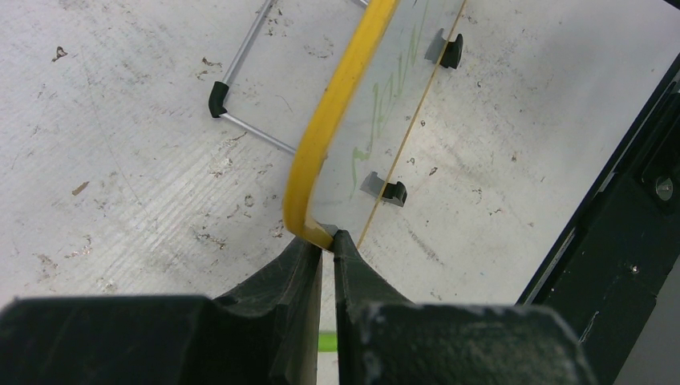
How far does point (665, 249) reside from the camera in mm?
406

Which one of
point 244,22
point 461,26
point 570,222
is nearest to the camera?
point 244,22

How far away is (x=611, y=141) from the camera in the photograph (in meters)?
0.391

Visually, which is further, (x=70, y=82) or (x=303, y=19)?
(x=303, y=19)

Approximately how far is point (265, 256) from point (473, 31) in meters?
0.289

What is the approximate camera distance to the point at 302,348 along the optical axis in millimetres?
99

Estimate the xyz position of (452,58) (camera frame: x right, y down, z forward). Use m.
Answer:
(0.105, -0.127, 0.317)

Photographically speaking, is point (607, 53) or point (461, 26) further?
point (607, 53)

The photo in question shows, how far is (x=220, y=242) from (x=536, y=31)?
378 mm

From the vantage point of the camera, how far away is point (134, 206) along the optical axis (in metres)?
0.243

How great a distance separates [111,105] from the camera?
0.241 metres

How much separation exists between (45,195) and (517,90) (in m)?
0.412

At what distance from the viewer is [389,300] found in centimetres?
7.8

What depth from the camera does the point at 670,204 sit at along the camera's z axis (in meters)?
0.407

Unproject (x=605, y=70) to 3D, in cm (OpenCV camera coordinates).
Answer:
(30.6, -14.4, 39.2)

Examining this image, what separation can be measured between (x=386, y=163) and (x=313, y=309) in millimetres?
193

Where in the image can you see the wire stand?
(244, 46)

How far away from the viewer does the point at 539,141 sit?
0.357 m
